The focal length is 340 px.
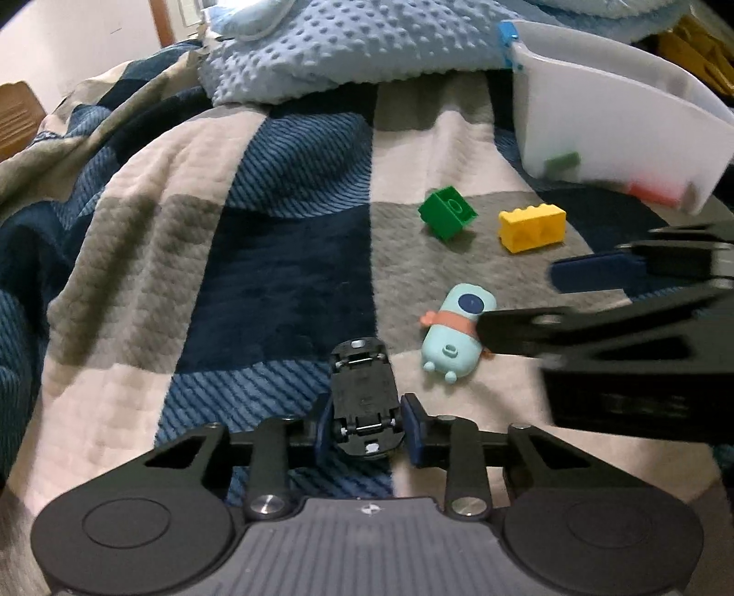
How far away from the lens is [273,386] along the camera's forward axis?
176 mm

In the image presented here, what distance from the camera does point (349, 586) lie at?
0.04 metres

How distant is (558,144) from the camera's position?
253 millimetres

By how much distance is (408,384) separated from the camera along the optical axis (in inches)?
6.68

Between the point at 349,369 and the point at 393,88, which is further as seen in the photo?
the point at 393,88

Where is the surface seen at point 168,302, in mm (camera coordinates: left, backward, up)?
(143, -218, 17)

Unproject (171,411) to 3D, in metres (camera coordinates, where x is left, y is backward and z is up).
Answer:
(0.115, -0.174, -0.050)

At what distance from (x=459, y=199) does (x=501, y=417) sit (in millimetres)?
160

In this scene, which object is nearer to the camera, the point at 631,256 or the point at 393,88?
the point at 631,256

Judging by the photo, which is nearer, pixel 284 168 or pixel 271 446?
pixel 271 446

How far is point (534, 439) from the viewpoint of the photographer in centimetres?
8.7

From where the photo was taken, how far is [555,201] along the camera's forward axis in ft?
0.86

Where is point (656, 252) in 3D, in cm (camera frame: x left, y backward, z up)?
(-12.5, -10.6, 3.2)

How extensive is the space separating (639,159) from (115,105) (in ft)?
2.36

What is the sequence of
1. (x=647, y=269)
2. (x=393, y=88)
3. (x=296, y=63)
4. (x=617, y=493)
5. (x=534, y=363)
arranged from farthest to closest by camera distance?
(x=393, y=88) → (x=296, y=63) → (x=534, y=363) → (x=647, y=269) → (x=617, y=493)

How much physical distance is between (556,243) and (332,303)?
0.17 metres

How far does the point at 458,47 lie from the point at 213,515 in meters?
0.44

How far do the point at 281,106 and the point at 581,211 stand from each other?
0.32 meters

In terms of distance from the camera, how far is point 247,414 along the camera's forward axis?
0.17 metres

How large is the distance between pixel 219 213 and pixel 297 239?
7.1 centimetres

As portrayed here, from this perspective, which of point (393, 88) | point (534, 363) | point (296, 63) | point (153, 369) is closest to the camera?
point (534, 363)

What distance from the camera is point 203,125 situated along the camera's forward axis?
28.0cm

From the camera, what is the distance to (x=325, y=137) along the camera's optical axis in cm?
29.0
